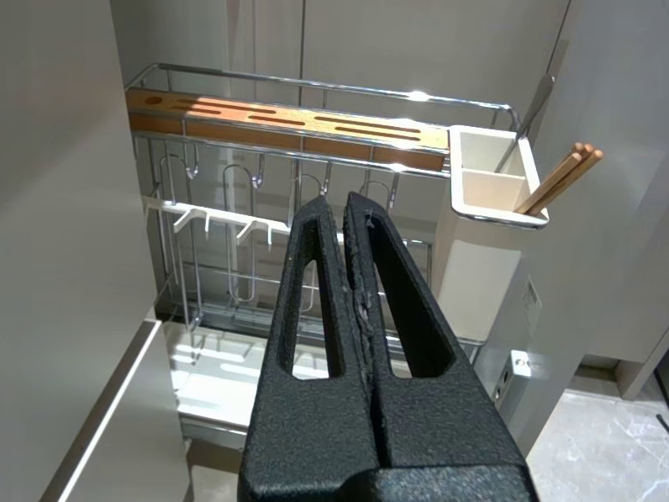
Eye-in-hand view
Query: At what distance from the camera does the point at <231, 134> appear? (Unit: centimeters) Number only.
Result: 61
Query: How far into the scene is the point at <213, 129>, counting from the camera? (Unit: centimeters) Number only.
Result: 61
Query: Is the point at <328, 58> or the point at <467, 250> the nearer one?
Result: point at <467, 250>
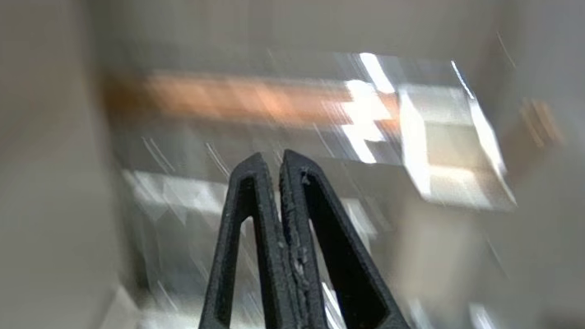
Query: At what distance from the camera does the point at <233, 63> appear? (Unit: centimeters) Number only.
Result: 82
Query: How far into the scene is the point at <229, 24>, counting from the camera? (Unit: centimeters) Number only.
Result: 80
Query: Is the point at <427, 294> or the point at <331, 72> the nearer one?
Result: point at <427, 294>
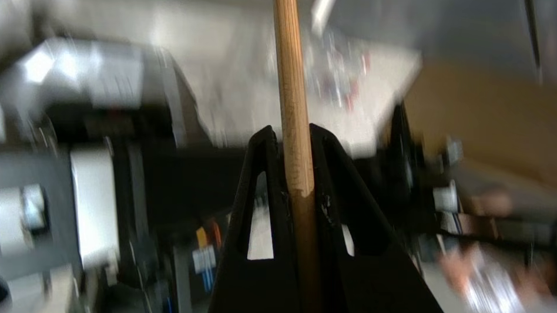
Query: At what distance from the camera does the point at <151, 293> appear? (Unit: centimeters) Number only.
Result: 54
Query: How far into the scene is the point at <180, 171>, counting from the camera? (Unit: centimeters) Number only.
Result: 53
